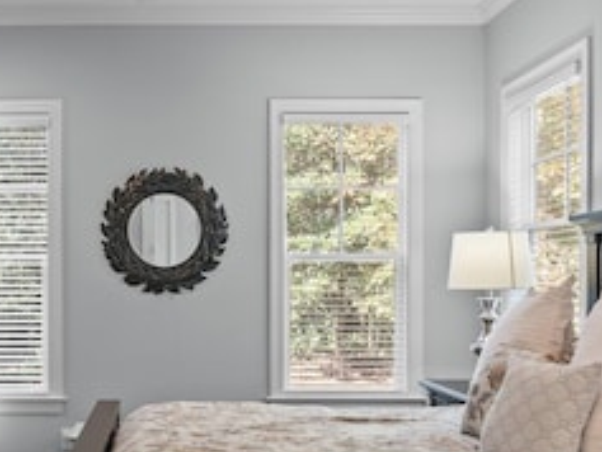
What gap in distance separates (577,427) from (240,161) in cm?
305

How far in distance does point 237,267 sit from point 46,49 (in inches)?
67.5

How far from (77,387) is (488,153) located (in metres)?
2.78

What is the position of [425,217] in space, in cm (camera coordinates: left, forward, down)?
(-71, 512, -4)

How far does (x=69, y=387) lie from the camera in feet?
15.3

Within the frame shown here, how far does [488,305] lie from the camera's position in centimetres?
478

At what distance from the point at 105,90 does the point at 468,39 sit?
85.3 inches

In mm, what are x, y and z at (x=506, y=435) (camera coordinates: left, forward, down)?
(-546, 2324, 575)

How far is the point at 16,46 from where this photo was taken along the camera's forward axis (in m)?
4.77

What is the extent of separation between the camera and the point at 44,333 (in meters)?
4.69

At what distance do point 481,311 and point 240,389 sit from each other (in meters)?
1.49

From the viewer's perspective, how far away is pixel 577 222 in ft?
12.5

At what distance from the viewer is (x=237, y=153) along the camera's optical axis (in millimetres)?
4941

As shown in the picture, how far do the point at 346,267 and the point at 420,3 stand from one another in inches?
62.2

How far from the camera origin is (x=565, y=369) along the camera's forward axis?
236cm

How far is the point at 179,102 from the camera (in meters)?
4.90

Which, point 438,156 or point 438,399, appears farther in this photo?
point 438,156

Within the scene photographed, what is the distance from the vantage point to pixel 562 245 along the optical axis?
4.35 metres

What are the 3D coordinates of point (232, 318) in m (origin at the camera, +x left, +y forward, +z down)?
(0.42, 4.86, 0.55)
